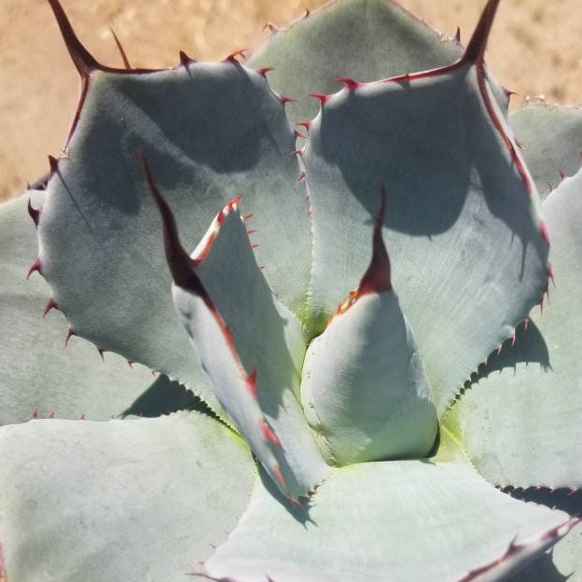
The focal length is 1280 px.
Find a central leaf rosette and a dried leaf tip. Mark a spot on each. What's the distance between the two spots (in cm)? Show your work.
Central leaf rosette: pixel (368, 374), depth: about 40.4 cm
Dried leaf tip: pixel (62, 22), depth: about 39.2 cm
Difference in the image plane: about 14.3 cm
Depth difference = 40.4 - 39.2 = 1.2 cm
Total distance = sqrt(difference in the image plane^2 + depth difference^2) = sqrt(14.3^2 + 1.2^2) = 14.4 cm
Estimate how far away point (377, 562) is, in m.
0.385
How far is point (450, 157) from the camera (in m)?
0.413
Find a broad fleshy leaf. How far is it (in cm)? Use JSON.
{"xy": [387, 544], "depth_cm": 39.3}
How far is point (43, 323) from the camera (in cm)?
48.0
